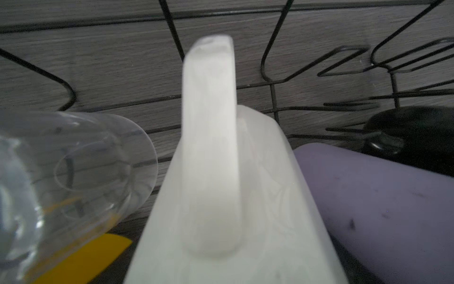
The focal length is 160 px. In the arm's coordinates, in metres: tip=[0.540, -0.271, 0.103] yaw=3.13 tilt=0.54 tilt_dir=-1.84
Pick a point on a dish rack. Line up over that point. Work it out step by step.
Dish rack: pixel (366, 103)
Where the gripper would land: (221, 192)
Error right in the picture ≈ 0.181 m
Error up in the picture ≈ 0.094 m
Picture right, in the arm's axes = (cos(yaw), sin(yaw)) = (cos(3.13), sin(3.13)) = (-1.000, 0.012)
Picture up, in the arm's axes = (-sin(yaw), cos(yaw)) = (-0.012, -1.000)
Move = error right * picture right + error up * picture up = 0.181 * (-1.000, 0.012) + 0.094 * (-0.012, -1.000) = (-0.182, -0.092) m
Target = tip + move = (0.540, -0.271) + (-0.182, -0.092) = (0.358, -0.363) m
Distance to move = sqrt((-0.182)^2 + (-0.092)^2) = 0.204 m
Lined up already (within 0.02 m)? 0.204 >= 0.02, so no
